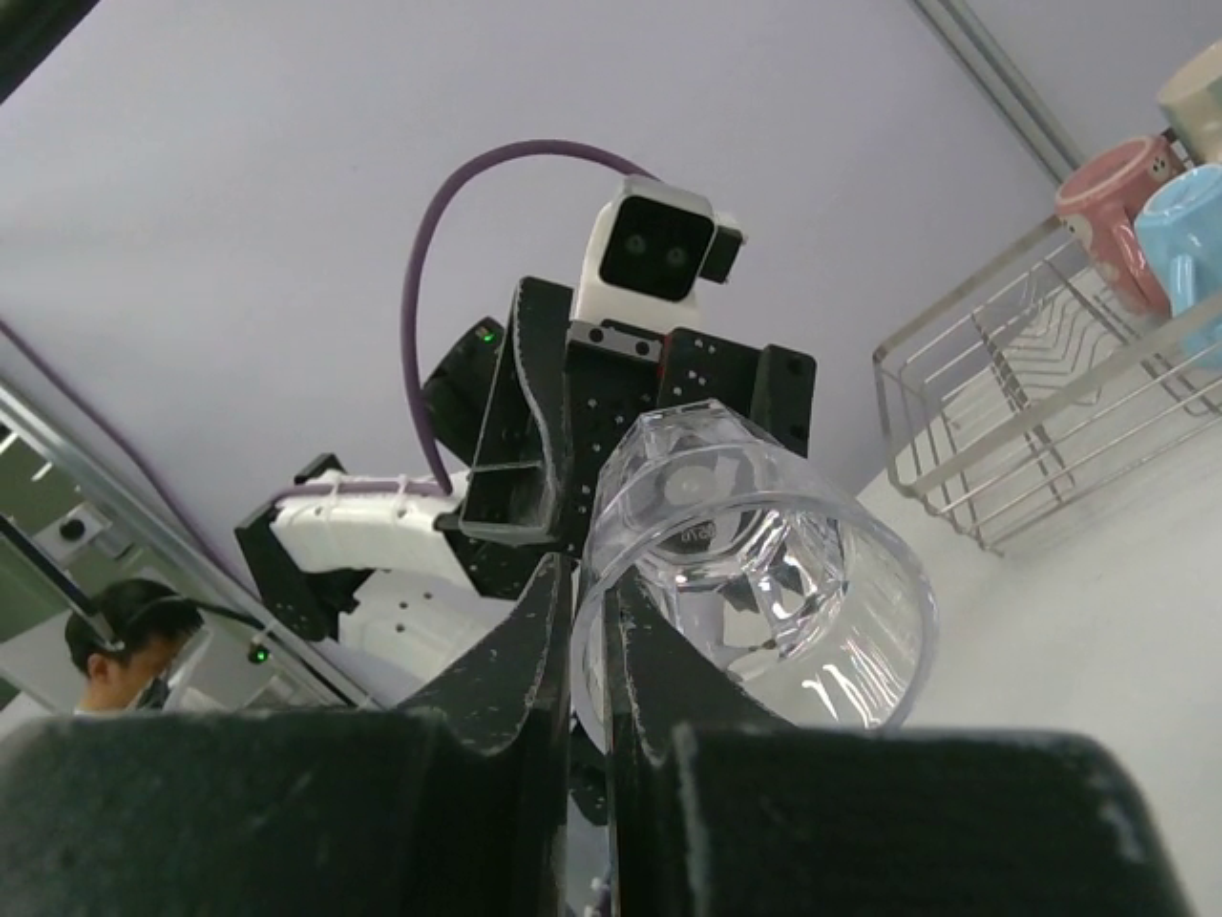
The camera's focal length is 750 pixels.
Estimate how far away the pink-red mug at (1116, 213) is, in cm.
58.1
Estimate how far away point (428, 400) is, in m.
0.36
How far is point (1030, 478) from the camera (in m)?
0.62
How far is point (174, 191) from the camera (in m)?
0.78
